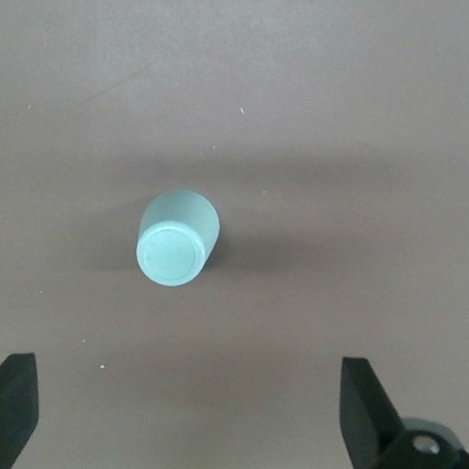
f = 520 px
Do I correct left or right to get aligned with the mint cup at pixel (175, 239)? Reply in plain English. Answer: The lateral correction needed for the mint cup at pixel (175, 239) is to the left.
Distance the end effector must still advance to draw even with the mint cup at pixel (175, 239)? Measure in inches. Reply in plain English. Answer: In the pointing direction, the distance still to close between the jaws and the mint cup at pixel (175, 239) is 9.9 inches.
